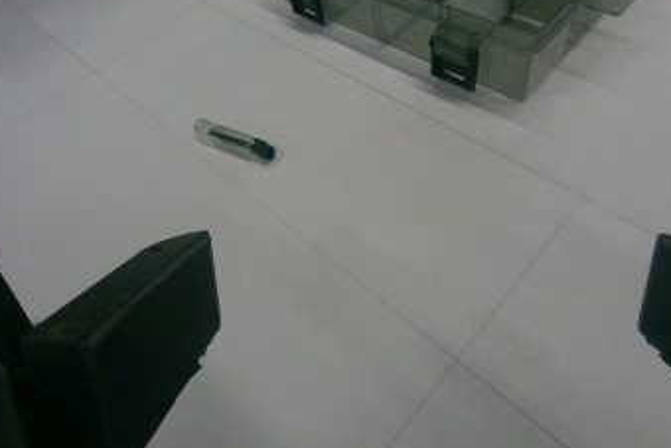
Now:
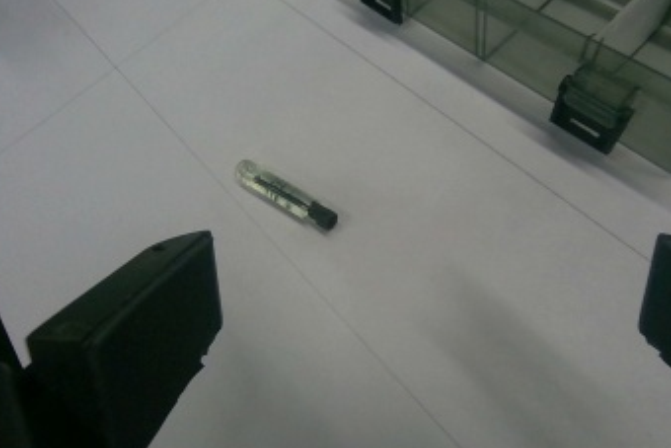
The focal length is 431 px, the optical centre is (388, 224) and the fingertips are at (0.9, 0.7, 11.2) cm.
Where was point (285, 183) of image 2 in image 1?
[232, 130]
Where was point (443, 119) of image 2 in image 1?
[356, 84]
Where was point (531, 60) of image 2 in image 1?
[418, 38]
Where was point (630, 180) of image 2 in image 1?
[489, 108]
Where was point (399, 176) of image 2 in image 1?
[324, 122]
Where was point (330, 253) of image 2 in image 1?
[271, 177]
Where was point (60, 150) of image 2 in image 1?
[45, 132]
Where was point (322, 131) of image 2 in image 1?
[264, 98]
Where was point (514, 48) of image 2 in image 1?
[406, 32]
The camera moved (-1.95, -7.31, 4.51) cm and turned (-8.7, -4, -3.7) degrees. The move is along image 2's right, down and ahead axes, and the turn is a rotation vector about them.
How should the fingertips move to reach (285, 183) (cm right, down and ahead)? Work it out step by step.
In image 1: (232, 130)
Lens distortion: small
With the camera's turn undone = (232, 130) rotated by (8.7, 4, 3.7) degrees = (267, 52)
Parallax in y = 52 - 183 = -131 px
Pixels from centre = 52 - 224 = -172 px
Depth = (focal length × move down - pixels from centre × move ahead) / parallax = (431 × (-7.31) - (-172) × 4.51) / (-131) = (-3150.61 - (-775.72)) / (-131) = -2374.89 / (-131) = 18.1 cm
Right of the camera = (x - centre x) × depth / focal length = (285 - 388) × 18.1 / 431 = -4.3 cm
Down from the camera = (y - centre y) × depth / focal length = (183 - 224) × 18.1 / 431 = -1.7 cm
From the fingertips = (right, down, depth) - fingertips = (-4.3, -1.7, 18.1) - (0.9, 0.7, 11.2) = (-5.2, -2.4, 6.9) cm
Between the fingers? no
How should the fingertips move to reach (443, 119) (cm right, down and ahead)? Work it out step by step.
In image 1: (356, 84)
Lens distortion: small
With the camera's turn undone = (356, 84) rotated by (8.7, 4, 3.7) degrees = (397, 7)
Parallax in y = 7 - 119 = -112 px
Pixels from centre = 7 - 224 = -217 px
Depth = (focal length × move down - pixels from centre × move ahead) / parallax = (431 × (-7.31) - (-217) × 4.51) / (-112) = (-3150.61 - (-978.67)) / (-112) = -2171.94 / (-112) = 19.4 cm
Right of the camera = (x - centre x) × depth / focal length = (443 - 388) × 19.4 / 431 = 2.5 cm
Down from the camera = (y - centre y) × depth / focal length = (119 - 224) × 19.4 / 431 = -4.7 cm
From the fingertips = (right, down, depth) - fingertips = (2.5, -4.7, 19.4) - (0.9, 0.7, 11.2) = (1.6, -5.4, 8.2) cm
Between the fingers? no
